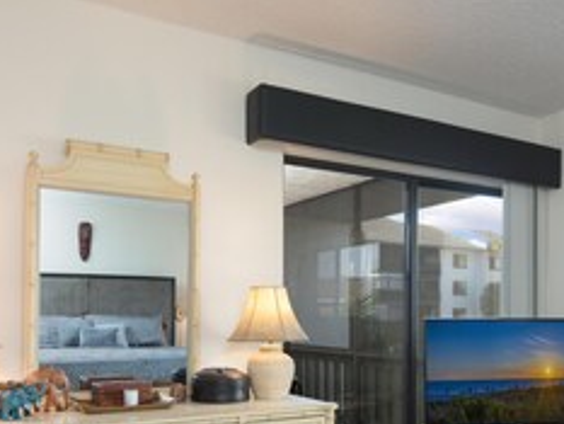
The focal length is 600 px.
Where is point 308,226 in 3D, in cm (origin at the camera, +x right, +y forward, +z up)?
(15, 336, -11)

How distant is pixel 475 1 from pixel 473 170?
3.73ft

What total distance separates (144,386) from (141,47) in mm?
1487

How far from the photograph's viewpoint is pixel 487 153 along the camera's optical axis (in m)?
3.63

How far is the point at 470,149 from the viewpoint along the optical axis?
357 cm

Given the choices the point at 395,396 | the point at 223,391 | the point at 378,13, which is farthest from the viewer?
the point at 395,396

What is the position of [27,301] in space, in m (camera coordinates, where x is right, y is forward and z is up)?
(-1.00, 2.40, -0.37)

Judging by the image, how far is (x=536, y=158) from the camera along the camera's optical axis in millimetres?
3786

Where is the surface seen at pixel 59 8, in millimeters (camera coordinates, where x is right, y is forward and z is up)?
(-910, 2706, 799)

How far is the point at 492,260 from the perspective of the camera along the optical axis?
12.7 feet

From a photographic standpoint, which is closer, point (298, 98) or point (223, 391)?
point (223, 391)

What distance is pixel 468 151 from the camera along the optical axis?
3.56 metres

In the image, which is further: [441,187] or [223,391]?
[441,187]

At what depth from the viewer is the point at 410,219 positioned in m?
3.60

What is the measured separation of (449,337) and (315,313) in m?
0.77

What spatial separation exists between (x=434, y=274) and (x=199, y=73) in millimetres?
1782

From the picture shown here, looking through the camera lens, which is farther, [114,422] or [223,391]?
[223,391]

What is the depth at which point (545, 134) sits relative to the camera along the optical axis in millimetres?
4038

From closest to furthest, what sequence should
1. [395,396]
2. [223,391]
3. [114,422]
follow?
[114,422]
[223,391]
[395,396]

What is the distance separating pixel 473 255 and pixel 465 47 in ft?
4.31

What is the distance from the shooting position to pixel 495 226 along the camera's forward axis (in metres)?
3.91

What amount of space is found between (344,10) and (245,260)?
46.1 inches

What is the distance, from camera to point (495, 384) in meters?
2.88
